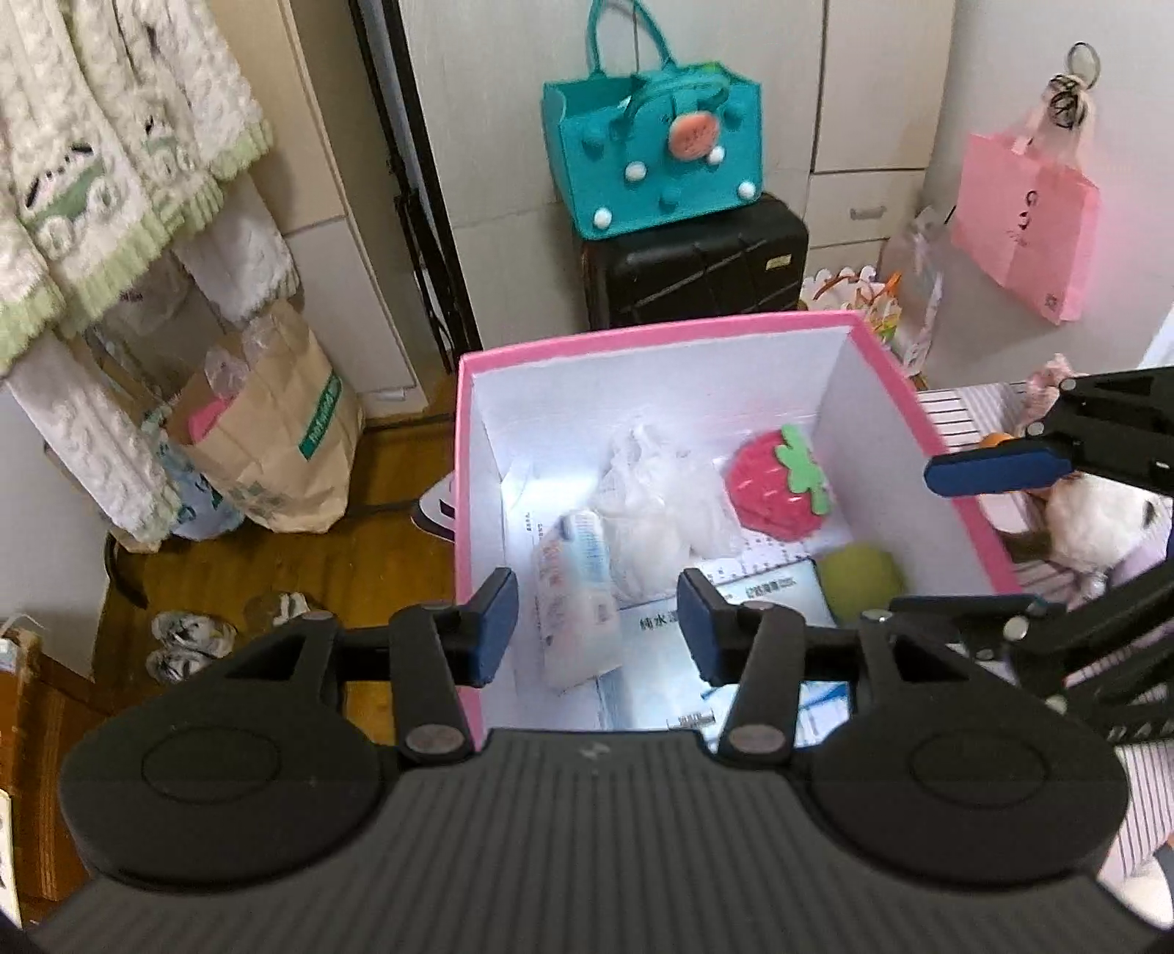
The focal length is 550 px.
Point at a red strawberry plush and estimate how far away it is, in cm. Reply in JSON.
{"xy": [778, 488], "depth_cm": 27.8}
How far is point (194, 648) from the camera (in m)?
0.85
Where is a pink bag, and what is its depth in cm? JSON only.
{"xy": [1023, 220], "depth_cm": 67.0}
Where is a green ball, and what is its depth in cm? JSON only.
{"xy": [860, 580], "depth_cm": 24.3}
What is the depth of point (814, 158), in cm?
88.7
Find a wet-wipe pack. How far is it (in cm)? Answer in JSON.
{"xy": [576, 624], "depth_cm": 24.7}
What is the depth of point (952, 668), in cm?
7.0
